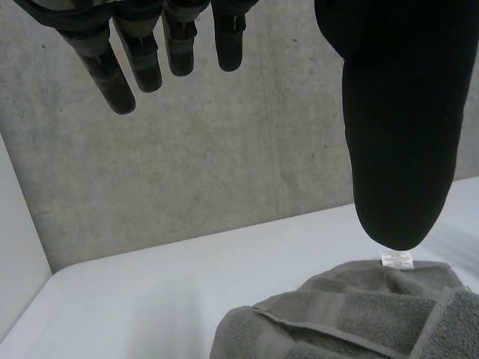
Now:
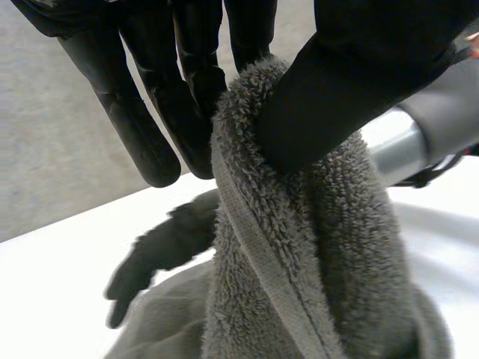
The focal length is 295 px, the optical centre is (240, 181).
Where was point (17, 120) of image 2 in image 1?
[210, 130]
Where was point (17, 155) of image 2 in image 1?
[203, 164]
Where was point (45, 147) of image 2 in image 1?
[227, 158]
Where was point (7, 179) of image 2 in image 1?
[192, 185]
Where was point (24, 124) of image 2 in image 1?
[214, 134]
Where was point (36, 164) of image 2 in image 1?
[216, 173]
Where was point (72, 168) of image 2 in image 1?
[245, 181]
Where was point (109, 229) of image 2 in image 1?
[280, 257]
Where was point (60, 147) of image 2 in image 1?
[240, 160]
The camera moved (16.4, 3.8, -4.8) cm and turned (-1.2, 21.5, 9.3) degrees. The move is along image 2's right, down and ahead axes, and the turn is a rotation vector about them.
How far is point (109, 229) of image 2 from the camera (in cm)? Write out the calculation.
Same point in image 1: (280, 257)
Lens distortion: small
Without the rotation = (280, 257) rotated by (1.2, -21.5, -9.3) degrees = (180, 253)
Shift in x = 180 - 109 = 71 px
Pixels from centre = 180 - 240 = -60 px
Depth = (focal length × move right - pixels from centre × move ahead) / shift = (295 × 16.4 - (-60) × (-4.8)) / 71 = (4838 - 288) / 71 = 4550 / 71 = 64.1 cm
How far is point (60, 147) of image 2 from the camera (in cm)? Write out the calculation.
Same point in image 1: (240, 160)
Lens distortion: small
Without the rotation = (240, 160) rotated by (1.2, -21.5, -9.3) degrees = (120, 162)
Shift in x = 120 - 60 = 60 px
Pixels from centre = 120 - 240 = -120 px
Depth = (focal length × move right - pixels from centre × move ahead) / shift = (295 × 16.4 - (-120) × (-4.8)) / 60 = (4838 - 576) / 60 = 4262 / 60 = 71.0 cm
